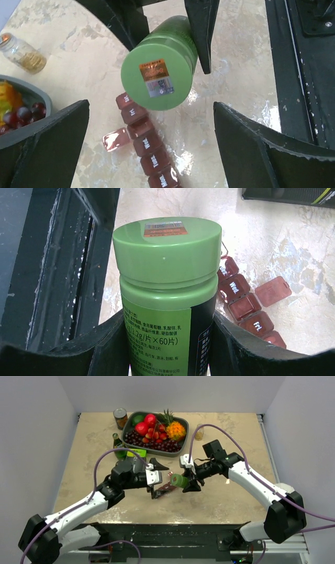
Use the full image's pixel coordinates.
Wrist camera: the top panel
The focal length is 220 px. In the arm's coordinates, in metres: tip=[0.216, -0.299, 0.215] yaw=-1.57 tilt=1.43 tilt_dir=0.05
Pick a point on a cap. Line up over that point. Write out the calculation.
Cap: at (158, 71)
Going straight down, the gripper lands at: (152, 110)
Offset right in the picture ≈ 0.010 m
Offset up in the picture ≈ 0.018 m
Picture right, in the arm's axes = (cos(yaw), sin(yaw)) = (cos(-1.57), sin(-1.57)) = (0.001, -1.000)
Picture up, in the arm's axes = (-sin(yaw), cos(yaw)) = (1.000, 0.001)
Move = offset right × picture right + offset up × picture up = 0.010 × (0.001, -1.000) + 0.018 × (1.000, 0.001) = (0.018, -0.010) m
Target = tip + move = (0.216, -0.299) + (0.018, -0.010) = (0.234, -0.309) m
Distance to move = √(0.018² + (-0.010)²) = 0.021 m
Already lined up (within 0.02 m)? 0.021 ≥ 0.02, so no
